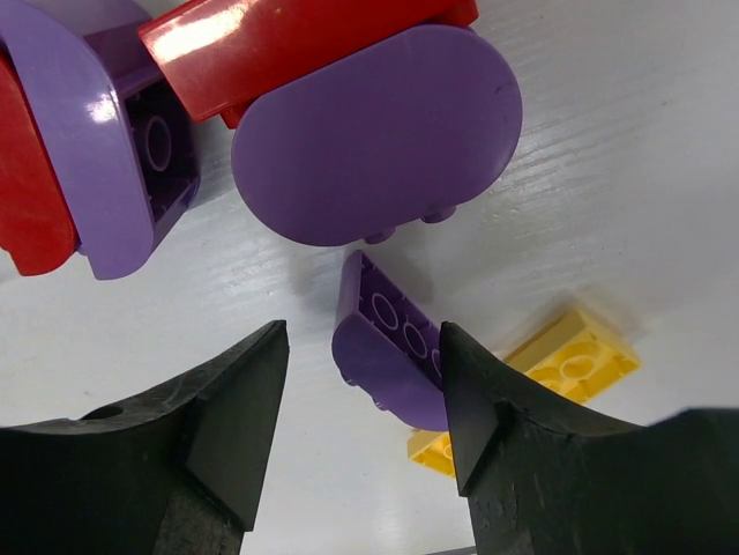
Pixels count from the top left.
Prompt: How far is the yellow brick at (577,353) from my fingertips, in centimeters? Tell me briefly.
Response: The yellow brick at (577,353) is located 7.7 cm from the end effector's fingertips.

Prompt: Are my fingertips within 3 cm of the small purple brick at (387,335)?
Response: yes

